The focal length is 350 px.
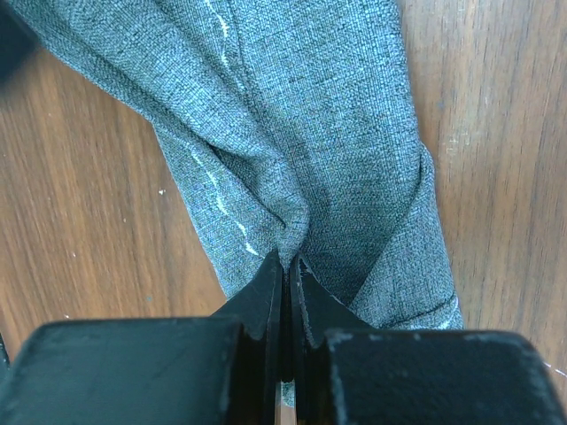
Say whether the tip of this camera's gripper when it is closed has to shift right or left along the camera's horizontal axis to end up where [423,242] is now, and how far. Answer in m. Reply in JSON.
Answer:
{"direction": "right", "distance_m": 0.048}

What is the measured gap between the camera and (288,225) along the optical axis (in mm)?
137

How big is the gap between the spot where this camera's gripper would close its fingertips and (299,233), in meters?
0.019

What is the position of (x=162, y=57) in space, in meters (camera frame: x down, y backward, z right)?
(-0.056, -0.120, -0.045)

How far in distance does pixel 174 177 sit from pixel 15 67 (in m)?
0.107

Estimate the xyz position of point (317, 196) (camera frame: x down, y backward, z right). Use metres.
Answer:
(-0.009, -0.137, 0.011)

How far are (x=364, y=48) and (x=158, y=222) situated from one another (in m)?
0.125

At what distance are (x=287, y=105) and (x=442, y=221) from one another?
7.5 centimetres

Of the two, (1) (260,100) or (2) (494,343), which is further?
(1) (260,100)

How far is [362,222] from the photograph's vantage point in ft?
0.439

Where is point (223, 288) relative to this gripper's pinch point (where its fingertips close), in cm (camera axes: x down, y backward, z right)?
(1.4, -1.2, -2.9)

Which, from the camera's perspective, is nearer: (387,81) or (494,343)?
(494,343)

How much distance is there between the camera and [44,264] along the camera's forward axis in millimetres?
212

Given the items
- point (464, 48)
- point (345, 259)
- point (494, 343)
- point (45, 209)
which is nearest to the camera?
point (494, 343)

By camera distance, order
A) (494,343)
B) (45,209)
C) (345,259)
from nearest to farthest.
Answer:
(494,343) < (345,259) < (45,209)

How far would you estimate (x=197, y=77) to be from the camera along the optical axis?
122 mm

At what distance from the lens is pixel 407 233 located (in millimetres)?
120

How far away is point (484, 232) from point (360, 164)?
0.055 metres

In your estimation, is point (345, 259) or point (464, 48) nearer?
point (464, 48)

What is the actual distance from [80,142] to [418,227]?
0.546 ft

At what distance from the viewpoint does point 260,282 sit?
107mm

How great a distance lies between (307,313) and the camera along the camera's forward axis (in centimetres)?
8.3

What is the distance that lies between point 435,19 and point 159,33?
0.312 ft

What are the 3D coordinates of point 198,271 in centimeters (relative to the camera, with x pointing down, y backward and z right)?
(2.7, -17.9, -4.7)

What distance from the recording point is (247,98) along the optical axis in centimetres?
13.2

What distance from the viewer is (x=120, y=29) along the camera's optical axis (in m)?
0.120

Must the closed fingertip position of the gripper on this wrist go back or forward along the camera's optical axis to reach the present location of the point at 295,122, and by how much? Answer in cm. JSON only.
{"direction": "back", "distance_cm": 1.8}
